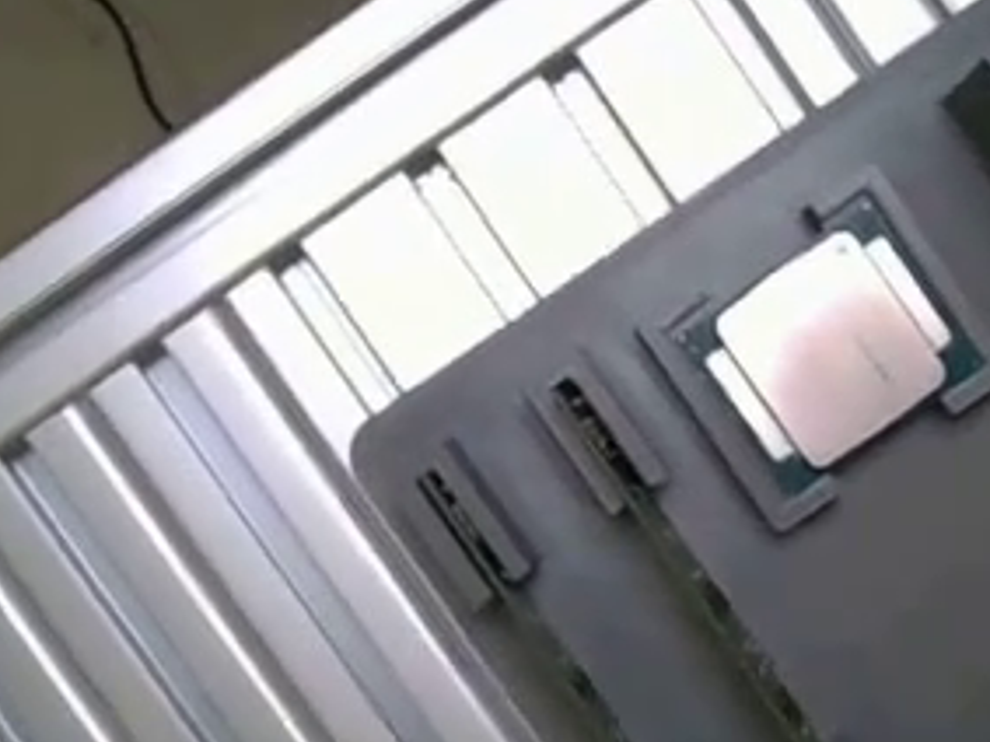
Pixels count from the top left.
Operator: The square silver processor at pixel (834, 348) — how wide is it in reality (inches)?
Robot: 1.9 inches.
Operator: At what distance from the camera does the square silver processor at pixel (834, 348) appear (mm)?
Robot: 306 millimetres.
